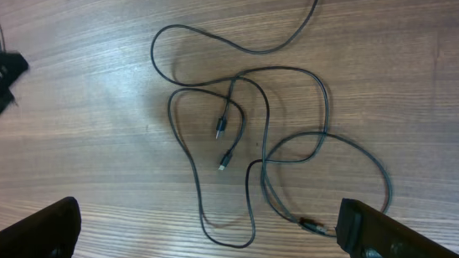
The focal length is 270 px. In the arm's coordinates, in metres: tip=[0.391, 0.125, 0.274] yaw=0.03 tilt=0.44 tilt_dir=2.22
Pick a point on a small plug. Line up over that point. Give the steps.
Small plug: at (222, 121)
Spot straight below the gripper: (269, 123)
Offset right in the picture ~ -0.064 m
Offset up in the picture ~ 0.000 m
Picture right, in the arm's axes = (cos(yaw), sin(yaw)) = (cos(0.03), sin(0.03)) = (1.000, 0.030)
Picture up, in the arm's axes = (-sin(yaw), cos(yaw)) = (-0.030, 1.000)
Move = offset right * picture right + offset up * picture up = -0.064 * (1.000, 0.030) + 0.000 * (-0.030, 1.000) = (-0.064, -0.002) m
Target = tip + move = (0.391, 0.125) + (-0.064, -0.002) = (0.327, 0.123) m
Length of the move = sqrt((-0.064)**2 + (-0.002)**2) = 0.064 m
Already lined up (within 0.02 m)? 0.064 >= 0.02, so no
